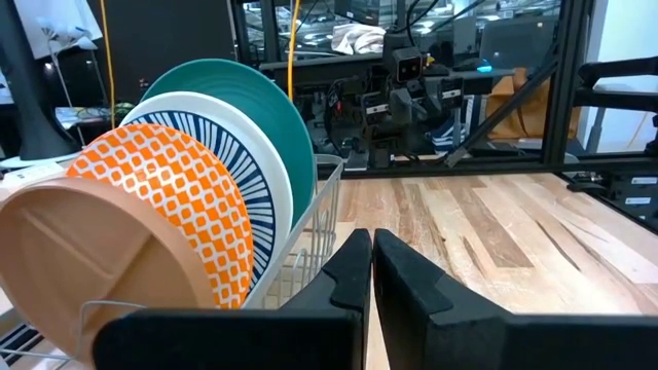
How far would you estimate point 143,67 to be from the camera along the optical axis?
327.6 centimetres

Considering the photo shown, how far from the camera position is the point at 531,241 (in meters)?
0.457

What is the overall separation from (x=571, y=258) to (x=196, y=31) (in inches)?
144.06

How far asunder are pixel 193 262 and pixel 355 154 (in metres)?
0.657

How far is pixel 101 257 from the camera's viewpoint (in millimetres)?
247

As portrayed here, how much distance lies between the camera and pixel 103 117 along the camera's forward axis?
235.1 centimetres

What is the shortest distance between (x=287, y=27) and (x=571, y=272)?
1.097 m

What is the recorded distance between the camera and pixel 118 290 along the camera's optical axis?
0.257 m

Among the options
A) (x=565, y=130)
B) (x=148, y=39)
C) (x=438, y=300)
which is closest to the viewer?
(x=438, y=300)

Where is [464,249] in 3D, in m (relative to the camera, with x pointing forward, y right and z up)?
(0.455, 0.181, -0.083)

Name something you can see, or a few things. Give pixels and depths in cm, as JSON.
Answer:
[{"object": "brown divided plate", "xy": [71, 256], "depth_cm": 25.2}]

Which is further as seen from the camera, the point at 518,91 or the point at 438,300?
the point at 518,91

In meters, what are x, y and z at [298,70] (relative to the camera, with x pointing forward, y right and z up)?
(1.107, -0.111, 0.394)

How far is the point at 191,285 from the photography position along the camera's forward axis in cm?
22.8

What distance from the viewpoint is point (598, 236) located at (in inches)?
17.80

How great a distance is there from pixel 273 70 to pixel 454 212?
2.686ft

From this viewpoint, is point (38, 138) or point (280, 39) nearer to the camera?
point (280, 39)

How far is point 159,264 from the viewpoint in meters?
0.240
